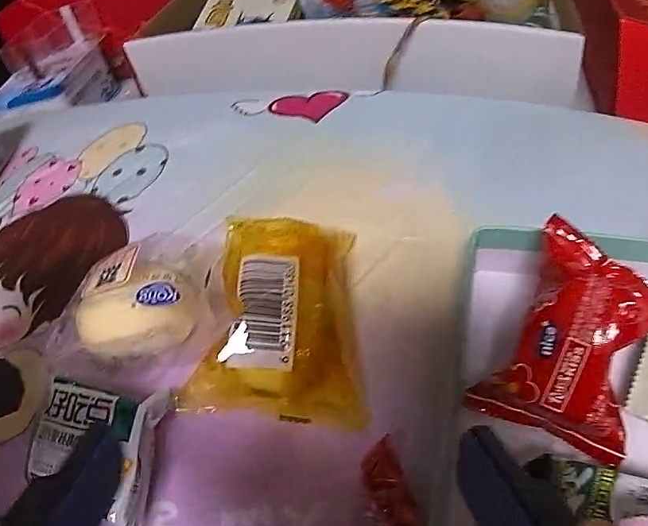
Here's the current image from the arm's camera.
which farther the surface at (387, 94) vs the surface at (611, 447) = The surface at (387, 94)
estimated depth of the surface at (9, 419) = 0.22 metres
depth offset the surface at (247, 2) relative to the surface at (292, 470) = 0.29 metres
